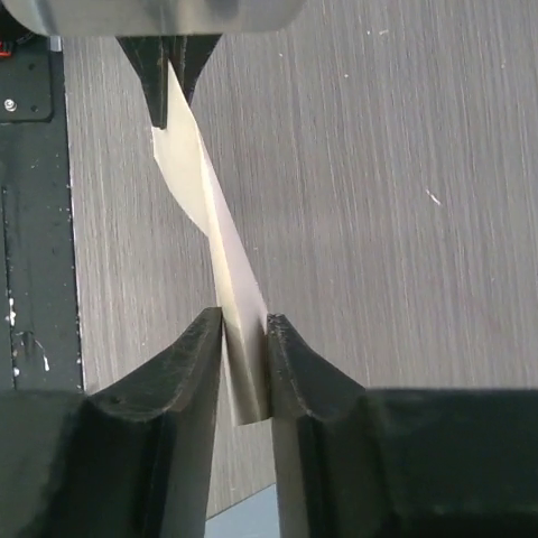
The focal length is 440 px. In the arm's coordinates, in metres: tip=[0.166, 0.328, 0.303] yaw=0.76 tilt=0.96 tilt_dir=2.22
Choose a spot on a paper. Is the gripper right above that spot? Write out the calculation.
Paper: at (238, 307)
Going straight down, the gripper lands at: (242, 321)
Error right in the picture: about -0.004 m
Error up in the picture: about 0.005 m
Picture right, in the arm's axes = (cos(yaw), sin(yaw)) = (cos(0.76), sin(0.76)) = (0.725, 0.689)
Picture up, in the arm's axes = (-sin(yaw), cos(yaw)) = (-0.689, 0.725)
Move = error right * picture right + error up * picture up = -0.004 * (0.725, 0.689) + 0.005 * (-0.689, 0.725) = (-0.006, 0.001) m
New position = tip + move = (0.166, 0.328) + (-0.006, 0.001) = (0.160, 0.329) m
Distance to move = sqrt((-0.006)^2 + 0.001^2) = 0.006 m
Lined up (within 0.02 m)? 0.006 < 0.02, so yes
